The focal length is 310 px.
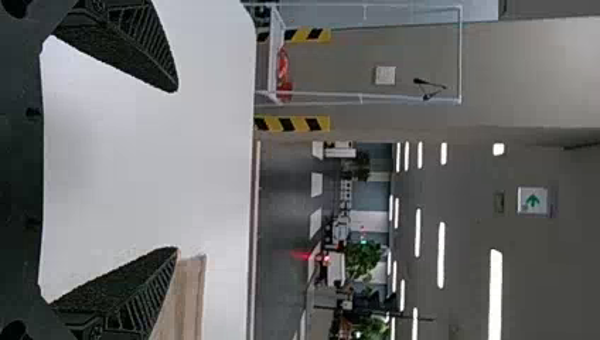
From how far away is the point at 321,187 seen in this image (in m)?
8.60

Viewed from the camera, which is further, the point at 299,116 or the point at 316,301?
the point at 316,301

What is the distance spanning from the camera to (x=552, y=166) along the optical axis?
2678 mm

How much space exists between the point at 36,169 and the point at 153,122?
226 mm

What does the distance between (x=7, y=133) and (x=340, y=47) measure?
2210 millimetres

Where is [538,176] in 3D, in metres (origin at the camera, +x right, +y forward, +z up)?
(2.261, 2.880, -0.073)

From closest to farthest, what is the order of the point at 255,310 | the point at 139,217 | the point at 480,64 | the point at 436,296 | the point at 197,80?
the point at 139,217 → the point at 197,80 → the point at 480,64 → the point at 255,310 → the point at 436,296

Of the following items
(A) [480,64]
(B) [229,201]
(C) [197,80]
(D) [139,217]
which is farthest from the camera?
(A) [480,64]

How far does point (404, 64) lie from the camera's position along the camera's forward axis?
6.620 feet

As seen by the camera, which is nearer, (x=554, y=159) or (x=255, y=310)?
(x=554, y=159)

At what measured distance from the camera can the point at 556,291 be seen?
2572mm

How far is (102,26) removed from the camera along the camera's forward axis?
0.13 m

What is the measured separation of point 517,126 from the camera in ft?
6.13

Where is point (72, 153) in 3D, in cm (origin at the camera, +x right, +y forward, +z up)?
(-16.7, 22.4, 1.1)

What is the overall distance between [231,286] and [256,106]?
178.2cm

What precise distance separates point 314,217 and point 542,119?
581.9 centimetres

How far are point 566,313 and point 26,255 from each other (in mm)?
3439

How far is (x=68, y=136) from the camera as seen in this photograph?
0.722 ft

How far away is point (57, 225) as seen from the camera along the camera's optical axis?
21.3 centimetres

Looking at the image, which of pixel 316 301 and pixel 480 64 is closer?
pixel 480 64

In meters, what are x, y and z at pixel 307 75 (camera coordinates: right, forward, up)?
(0.053, 2.147, 0.650)

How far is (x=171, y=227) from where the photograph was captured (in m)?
0.34

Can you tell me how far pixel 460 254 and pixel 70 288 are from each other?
5.75 metres
